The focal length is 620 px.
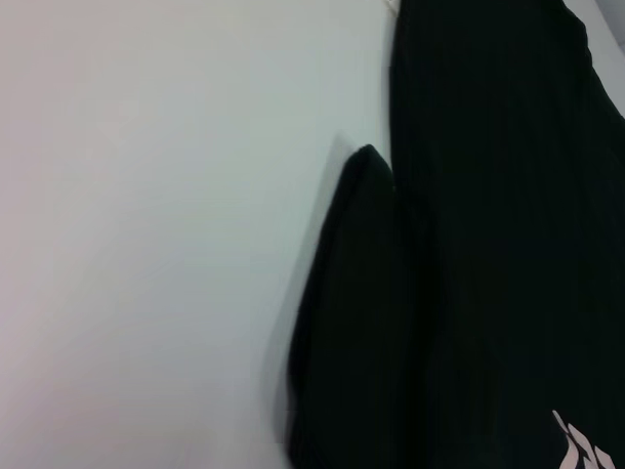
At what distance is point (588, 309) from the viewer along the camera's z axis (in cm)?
43.6

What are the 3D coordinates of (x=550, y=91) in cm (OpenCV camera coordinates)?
(19.4, -11.7, 51.4)

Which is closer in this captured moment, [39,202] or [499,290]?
[39,202]

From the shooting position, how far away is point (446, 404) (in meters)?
0.24

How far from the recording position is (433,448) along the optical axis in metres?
0.23

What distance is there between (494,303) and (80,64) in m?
0.23

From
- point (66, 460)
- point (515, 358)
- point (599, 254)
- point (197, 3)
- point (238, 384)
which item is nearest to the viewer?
point (66, 460)

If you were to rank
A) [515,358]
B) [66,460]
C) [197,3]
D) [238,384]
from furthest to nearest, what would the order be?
[515,358] > [197,3] > [238,384] > [66,460]

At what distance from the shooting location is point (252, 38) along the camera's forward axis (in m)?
0.23

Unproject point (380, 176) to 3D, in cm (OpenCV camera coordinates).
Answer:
(2.9, -2.5, 26.9)

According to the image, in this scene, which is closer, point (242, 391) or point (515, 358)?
point (242, 391)

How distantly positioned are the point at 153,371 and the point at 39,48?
8.6 centimetres

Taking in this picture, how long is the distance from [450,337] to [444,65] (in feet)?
0.60

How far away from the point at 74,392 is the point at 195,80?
10.5cm

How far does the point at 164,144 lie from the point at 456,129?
21.7 centimetres

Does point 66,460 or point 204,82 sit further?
point 204,82

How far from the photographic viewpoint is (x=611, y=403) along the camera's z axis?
16.28 inches

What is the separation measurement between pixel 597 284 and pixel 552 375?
14.5cm

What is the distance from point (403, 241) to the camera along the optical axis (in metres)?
0.27

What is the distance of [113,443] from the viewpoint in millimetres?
142

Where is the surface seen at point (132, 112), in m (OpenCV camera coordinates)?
(-0.050, -0.034, 0.175)

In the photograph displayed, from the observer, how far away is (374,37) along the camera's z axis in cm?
31.1

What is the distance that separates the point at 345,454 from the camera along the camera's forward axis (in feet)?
0.65
